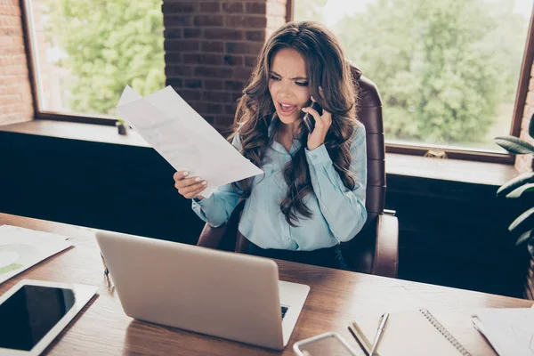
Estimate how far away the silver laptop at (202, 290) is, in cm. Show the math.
Endpoints: (99, 251), (308, 296)
Physical size ≈ 39.4 cm
Size in the image = sqrt((308 - 99)^2 + (296 - 251)^2) = 214 px
Focal length ≈ 440 px
Distance from the camera = focal length * physical size / size in the image = 440 * 39.4 / 214 = 81.0 cm
